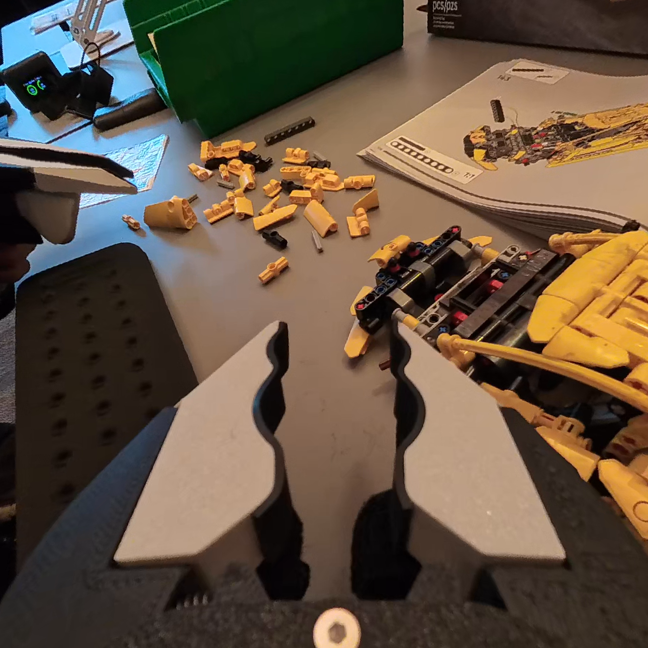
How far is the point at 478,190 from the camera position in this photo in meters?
0.293

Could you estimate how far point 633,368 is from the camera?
4.63 inches

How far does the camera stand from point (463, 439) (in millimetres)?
80

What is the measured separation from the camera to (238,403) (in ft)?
0.309

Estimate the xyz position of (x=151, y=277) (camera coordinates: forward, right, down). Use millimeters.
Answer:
(315, -132, -33)

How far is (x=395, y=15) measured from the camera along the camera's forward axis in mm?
481

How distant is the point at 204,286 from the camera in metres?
0.310

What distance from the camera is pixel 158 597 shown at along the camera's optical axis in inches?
2.13

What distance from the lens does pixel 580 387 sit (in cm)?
14.4

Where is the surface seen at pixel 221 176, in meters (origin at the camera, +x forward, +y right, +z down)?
(0.403, -0.097, -0.139)

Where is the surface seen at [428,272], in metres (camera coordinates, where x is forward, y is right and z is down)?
(0.222, 0.060, -0.027)

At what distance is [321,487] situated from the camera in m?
0.184

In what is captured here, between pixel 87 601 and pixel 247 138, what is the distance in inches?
18.50

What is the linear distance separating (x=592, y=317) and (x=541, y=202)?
0.479 feet

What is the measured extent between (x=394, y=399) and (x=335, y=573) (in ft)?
0.294
